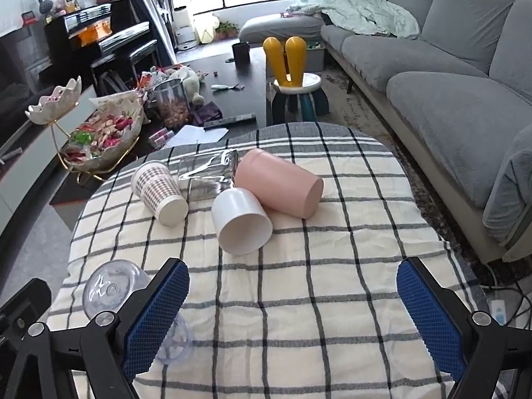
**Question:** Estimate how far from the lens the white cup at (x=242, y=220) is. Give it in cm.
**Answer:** 31.5 cm.

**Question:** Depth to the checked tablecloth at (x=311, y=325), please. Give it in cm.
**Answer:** 26.6 cm.

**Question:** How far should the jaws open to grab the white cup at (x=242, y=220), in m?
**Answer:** 0.062 m.

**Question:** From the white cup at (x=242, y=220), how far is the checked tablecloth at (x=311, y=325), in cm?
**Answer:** 14.1 cm.

